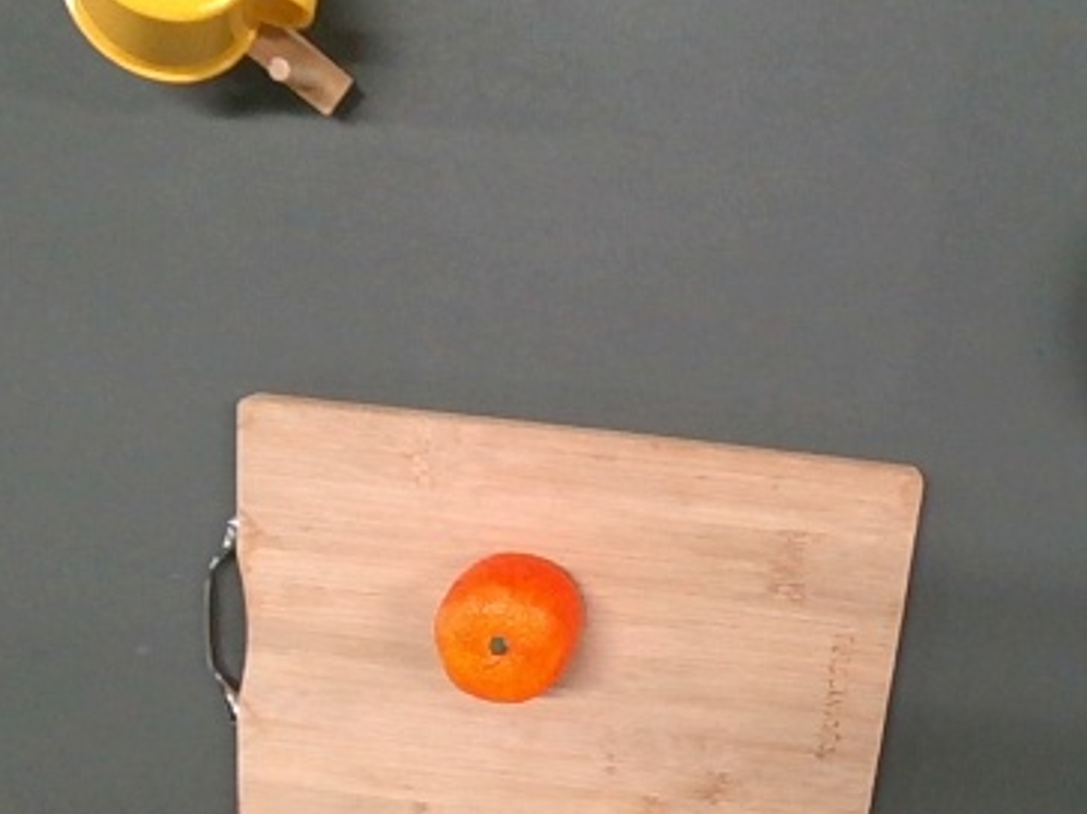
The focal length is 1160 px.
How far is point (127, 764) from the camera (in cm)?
62.1
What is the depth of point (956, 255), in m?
0.535
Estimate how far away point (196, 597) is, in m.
0.595
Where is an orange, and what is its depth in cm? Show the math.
Location: (510, 614)
Edges: (473, 695), (541, 558)
Size in pixels = sqrt((541 - 473)^2 + (695 - 558)^2) = 153 px
Physical size: about 7.1 cm
Distance = focal length * physical size / size in pixels = 1160 * 7.1 / 153 = 53.8 cm
